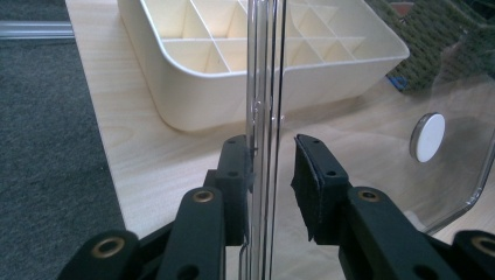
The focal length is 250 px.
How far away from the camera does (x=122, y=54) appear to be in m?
0.243

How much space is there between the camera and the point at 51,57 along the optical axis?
938 millimetres

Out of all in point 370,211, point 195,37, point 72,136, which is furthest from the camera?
point 72,136

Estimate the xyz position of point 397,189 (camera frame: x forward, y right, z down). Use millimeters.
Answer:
(276, 164, 54)

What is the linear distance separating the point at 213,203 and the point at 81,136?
937 mm

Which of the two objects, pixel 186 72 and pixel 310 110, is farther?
pixel 310 110

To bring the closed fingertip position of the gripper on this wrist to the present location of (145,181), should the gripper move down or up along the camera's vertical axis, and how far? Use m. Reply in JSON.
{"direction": "down", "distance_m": 0.023}

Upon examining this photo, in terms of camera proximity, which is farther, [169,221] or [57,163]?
[57,163]

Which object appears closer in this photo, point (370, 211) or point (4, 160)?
point (370, 211)

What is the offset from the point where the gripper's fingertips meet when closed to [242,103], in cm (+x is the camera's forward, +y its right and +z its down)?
(9.9, -1.4, -3.8)

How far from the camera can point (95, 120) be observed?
0.873 meters

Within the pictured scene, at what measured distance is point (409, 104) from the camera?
38.3 centimetres

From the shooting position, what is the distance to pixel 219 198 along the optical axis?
0.226 feet

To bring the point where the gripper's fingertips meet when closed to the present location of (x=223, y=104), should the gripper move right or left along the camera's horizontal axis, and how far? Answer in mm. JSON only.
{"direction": "left", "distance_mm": 29}

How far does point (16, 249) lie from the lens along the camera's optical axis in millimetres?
636

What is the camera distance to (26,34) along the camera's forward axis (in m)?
0.939

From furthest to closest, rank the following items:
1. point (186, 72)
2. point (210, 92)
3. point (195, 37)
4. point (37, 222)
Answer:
point (37, 222) > point (195, 37) > point (210, 92) > point (186, 72)

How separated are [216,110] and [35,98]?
0.944 m

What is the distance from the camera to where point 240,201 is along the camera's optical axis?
7.6 centimetres

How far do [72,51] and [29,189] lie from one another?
560 millimetres

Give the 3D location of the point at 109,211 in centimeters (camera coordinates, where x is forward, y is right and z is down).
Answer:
(74.7, -41.2, 21.3)

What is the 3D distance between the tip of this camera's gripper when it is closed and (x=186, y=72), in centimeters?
7.9

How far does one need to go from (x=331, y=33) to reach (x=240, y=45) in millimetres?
155

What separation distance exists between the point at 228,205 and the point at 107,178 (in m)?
0.847

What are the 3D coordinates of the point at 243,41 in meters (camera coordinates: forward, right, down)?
(0.240, -0.004, -0.094)

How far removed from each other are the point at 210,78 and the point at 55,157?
0.838m

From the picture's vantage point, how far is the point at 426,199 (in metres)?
0.283
